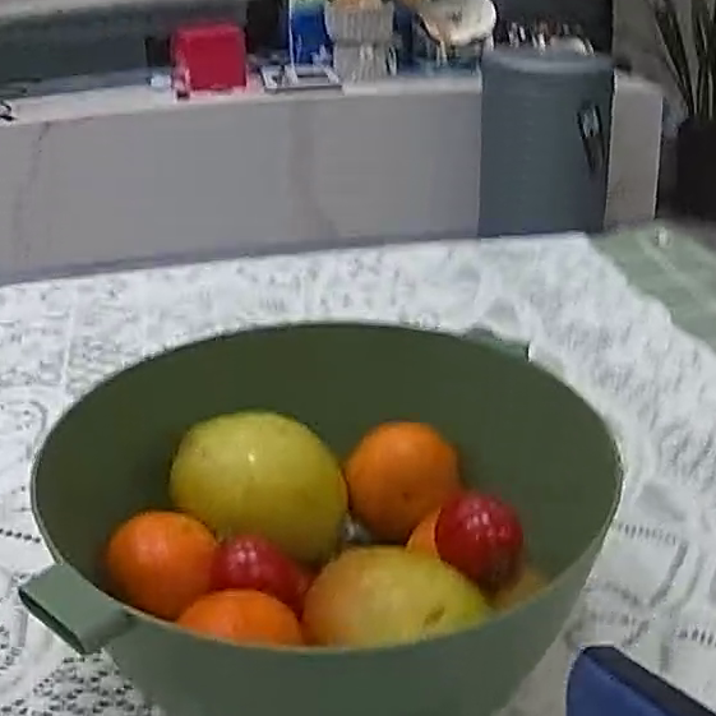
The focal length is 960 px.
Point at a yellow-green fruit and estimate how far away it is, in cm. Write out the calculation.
Location: (245, 471)
Opposite edges: (177, 453), (346, 505)
Size in the image = sqrt((346 - 177)^2 + (505 - 453)^2) = 177 px
Physical size: about 6.8 cm
Depth = focal length * physical size / size in the image = 960 * 6.8 / 177 = 36.9 cm
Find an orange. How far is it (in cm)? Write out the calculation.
Location: (160, 553)
Opposite edges: (107, 544), (210, 578)
Size in the image = sqrt((210 - 107)^2 + (578 - 544)^2) = 108 px
Physical size: about 3.9 cm
Depth = focal length * physical size / size in the image = 960 * 3.9 / 108 = 34.7 cm
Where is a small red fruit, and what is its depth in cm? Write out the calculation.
Location: (479, 535)
Opposite edges: (440, 509), (520, 563)
Size in the image = sqrt((520 - 440)^2 + (563 - 509)^2) = 97 px
Physical size: about 3.4 cm
Depth = focal length * physical size / size in the image = 960 * 3.4 / 97 = 33.6 cm
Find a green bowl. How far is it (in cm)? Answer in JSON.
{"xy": [529, 437], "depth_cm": 36.1}
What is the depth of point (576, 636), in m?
0.346
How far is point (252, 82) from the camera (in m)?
1.897
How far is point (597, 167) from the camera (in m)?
1.648
